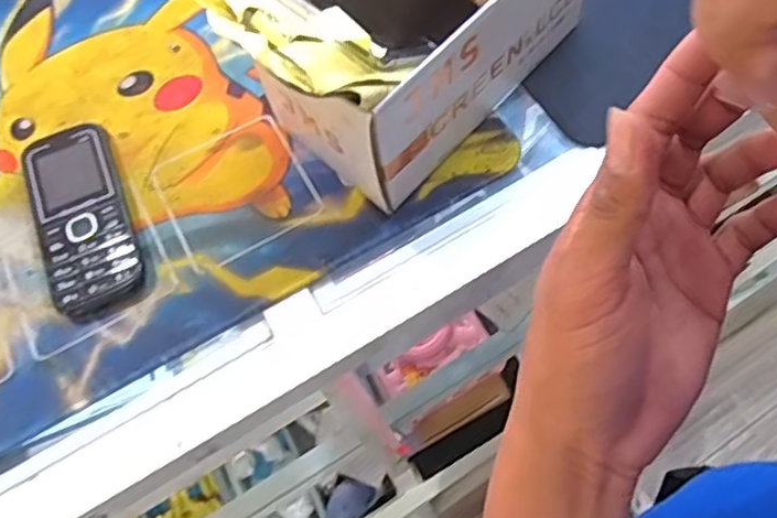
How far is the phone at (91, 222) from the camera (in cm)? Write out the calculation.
Edge pixels: (55, 133), (107, 310)
Real size across the view: about 10.0 cm
Size in pixels = sqrt((107 - 55)^2 + (310 - 133)^2) = 184 px
Focal length: about 700 px
Depth = focal length * real size / size in pixels = 700 * 10.0 / 184 = 38.0 cm
